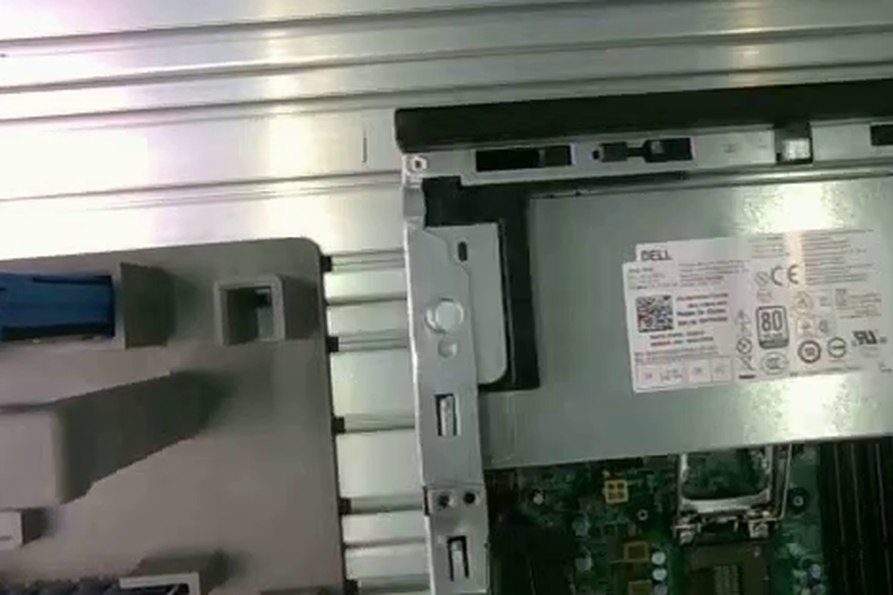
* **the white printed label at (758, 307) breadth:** 4.2 centimetres
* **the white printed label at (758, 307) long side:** 7.6 centimetres
